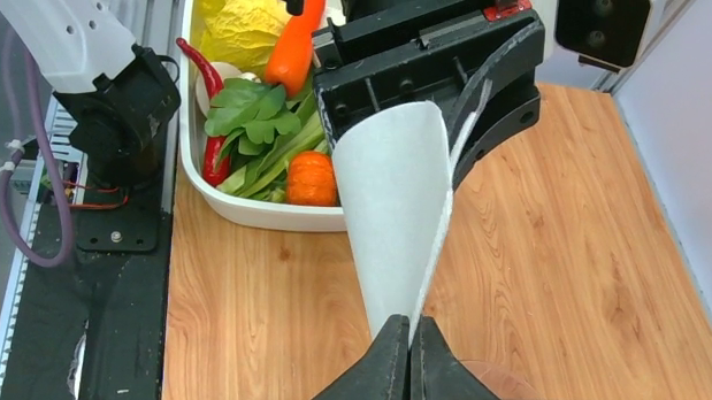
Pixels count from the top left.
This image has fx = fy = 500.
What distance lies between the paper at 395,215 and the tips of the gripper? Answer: About 45 mm.
